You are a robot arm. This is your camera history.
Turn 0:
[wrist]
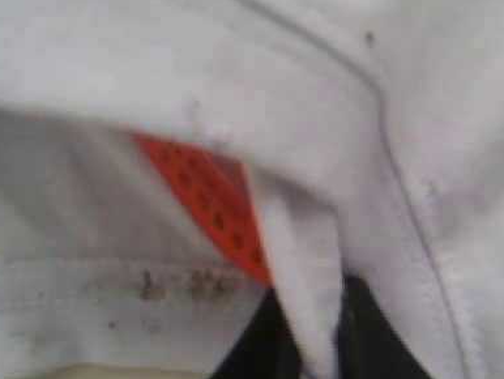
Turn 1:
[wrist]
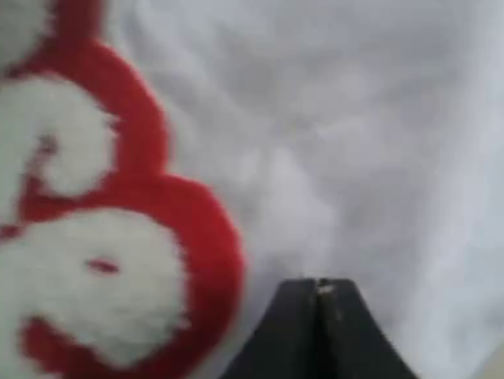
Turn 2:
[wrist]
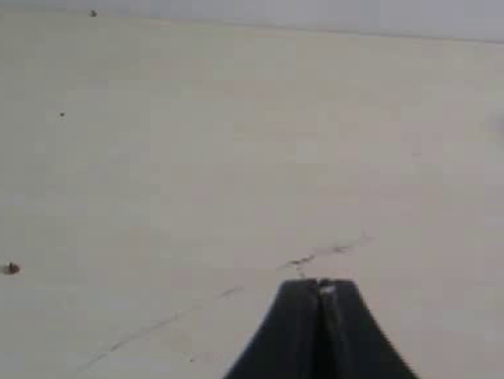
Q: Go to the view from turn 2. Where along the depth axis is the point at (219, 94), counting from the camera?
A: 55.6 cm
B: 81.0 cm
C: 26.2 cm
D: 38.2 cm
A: A
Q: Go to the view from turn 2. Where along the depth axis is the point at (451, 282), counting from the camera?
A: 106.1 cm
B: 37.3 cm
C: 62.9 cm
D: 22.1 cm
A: B
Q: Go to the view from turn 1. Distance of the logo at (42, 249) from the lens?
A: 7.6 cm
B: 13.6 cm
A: B
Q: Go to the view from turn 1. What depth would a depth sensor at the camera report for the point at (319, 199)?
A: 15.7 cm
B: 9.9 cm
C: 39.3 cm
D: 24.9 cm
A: A
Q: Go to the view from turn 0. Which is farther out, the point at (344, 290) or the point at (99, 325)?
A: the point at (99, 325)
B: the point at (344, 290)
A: A
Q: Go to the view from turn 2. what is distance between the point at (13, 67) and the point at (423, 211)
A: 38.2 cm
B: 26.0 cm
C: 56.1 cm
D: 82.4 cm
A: A
